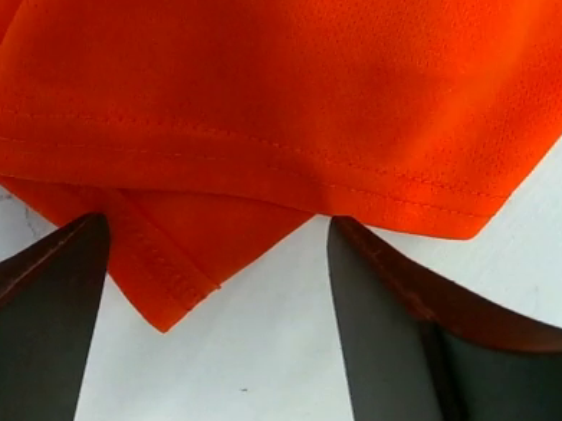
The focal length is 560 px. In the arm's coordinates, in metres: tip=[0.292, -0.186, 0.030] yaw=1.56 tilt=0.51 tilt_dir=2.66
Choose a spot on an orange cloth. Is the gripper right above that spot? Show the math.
Orange cloth: pixel (213, 28)
Where the gripper would land: (212, 215)
Offset right in the image ~ 0.000 m
Offset up in the image ~ 0.051 m
Image right, in the arm's axes = (cos(yaw), sin(yaw)) = (cos(1.56), sin(1.56)) = (0.011, 1.000)
Image up, in the arm's axes = (-sin(yaw), cos(yaw)) = (-1.000, 0.011)
Move = offset right * image right + offset up * image up = 0.000 * (0.011, 1.000) + 0.051 * (-1.000, 0.011) = (-0.051, 0.001) m
Goal = tip + move = (0.292, -0.186) + (-0.051, 0.001) = (0.241, -0.185) m
Length of the move = sqrt((-0.051)**2 + 0.001**2) = 0.051 m
Lined up (within 0.02 m)? 0.051 >= 0.02, so no
